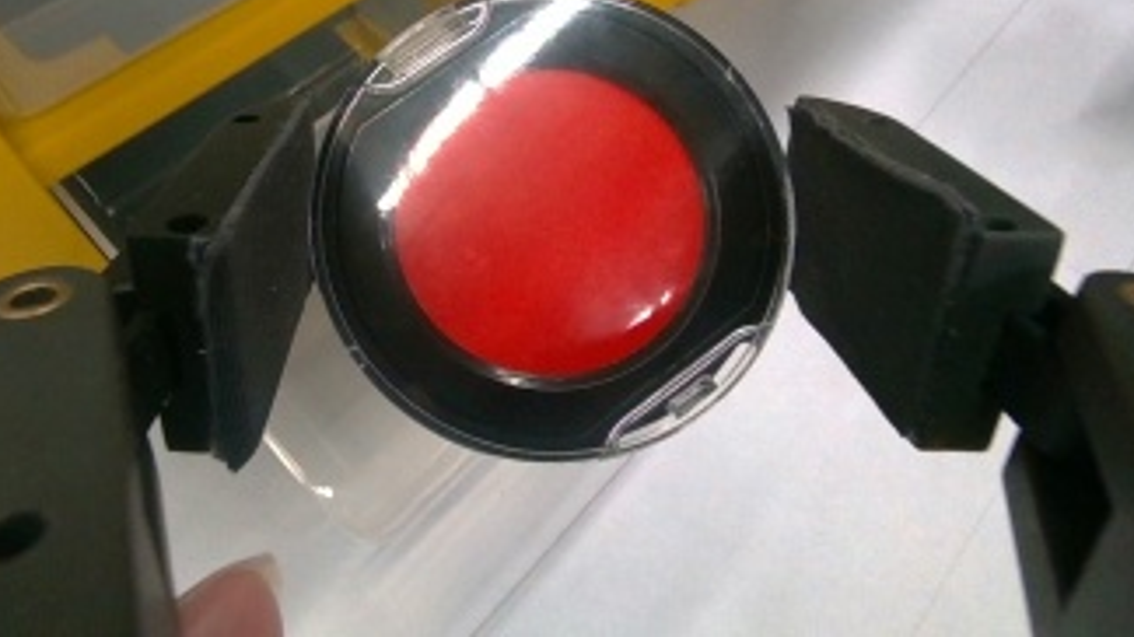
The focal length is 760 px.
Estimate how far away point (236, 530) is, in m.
0.227
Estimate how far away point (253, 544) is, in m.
0.226
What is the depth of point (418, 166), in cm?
9.1
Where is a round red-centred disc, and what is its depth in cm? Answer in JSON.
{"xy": [547, 222], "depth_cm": 8.9}
